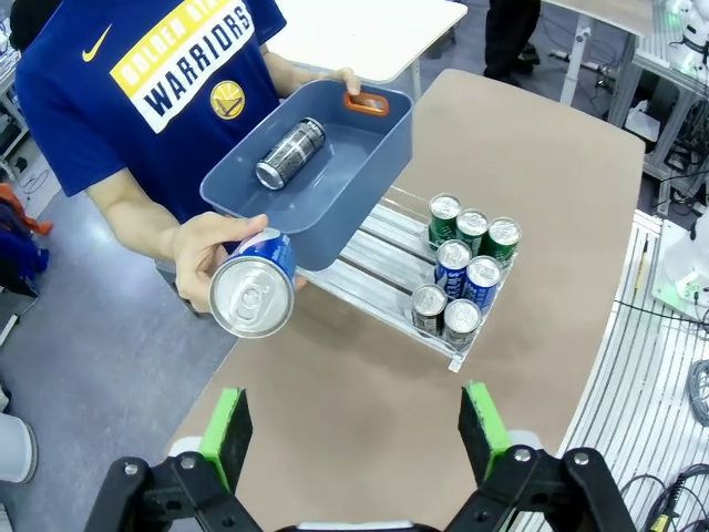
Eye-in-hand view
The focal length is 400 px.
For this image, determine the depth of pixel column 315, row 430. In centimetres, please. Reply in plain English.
Pixel column 315, row 430 sits 63.9 centimetres from the camera.
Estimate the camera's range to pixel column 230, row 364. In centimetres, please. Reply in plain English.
Pixel column 230, row 364 appears at a camera distance of 71.3 centimetres.
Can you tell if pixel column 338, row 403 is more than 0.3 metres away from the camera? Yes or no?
yes
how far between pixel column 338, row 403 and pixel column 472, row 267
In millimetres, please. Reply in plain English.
As the crow flies, pixel column 338, row 403 to pixel column 472, row 267 is 317 millimetres.
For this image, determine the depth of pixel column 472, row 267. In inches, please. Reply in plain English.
Measured from the camera, pixel column 472, row 267 is 22.5 inches away.
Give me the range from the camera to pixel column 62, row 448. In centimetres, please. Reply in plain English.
Pixel column 62, row 448 sits 154.0 centimetres from the camera.
